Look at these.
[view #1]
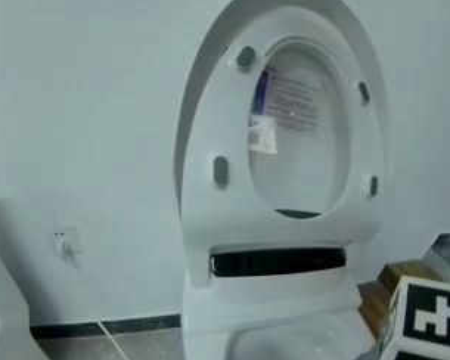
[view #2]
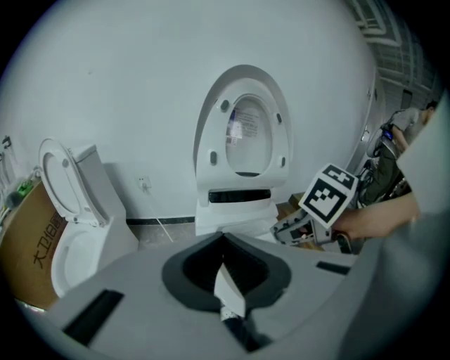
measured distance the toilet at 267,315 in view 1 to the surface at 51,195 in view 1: 55.0 centimeters
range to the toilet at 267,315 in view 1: 35.4 centimeters
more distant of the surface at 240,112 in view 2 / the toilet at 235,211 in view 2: the toilet at 235,211 in view 2
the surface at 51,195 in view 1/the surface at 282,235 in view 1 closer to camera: the surface at 282,235 in view 1
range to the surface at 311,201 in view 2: 13.5 centimeters
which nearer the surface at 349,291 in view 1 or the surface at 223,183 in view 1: the surface at 223,183 in view 1
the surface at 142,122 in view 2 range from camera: 35.7 centimeters
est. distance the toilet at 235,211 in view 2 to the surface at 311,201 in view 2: 33.6 centimeters
